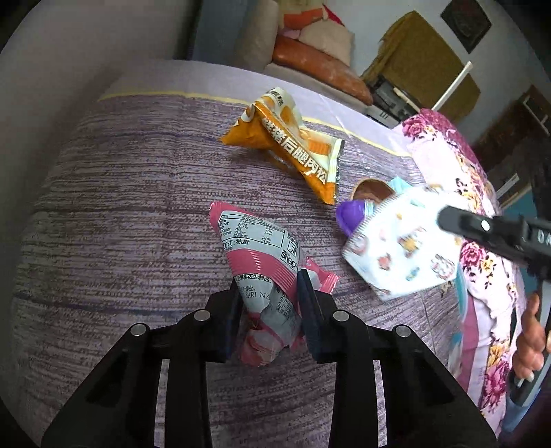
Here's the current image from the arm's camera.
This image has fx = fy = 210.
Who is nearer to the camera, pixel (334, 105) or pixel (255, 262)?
pixel (255, 262)
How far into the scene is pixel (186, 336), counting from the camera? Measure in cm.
6.3
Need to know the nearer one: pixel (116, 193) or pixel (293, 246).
pixel (293, 246)
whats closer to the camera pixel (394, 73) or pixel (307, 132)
pixel (307, 132)
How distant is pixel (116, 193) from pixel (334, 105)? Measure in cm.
41.9
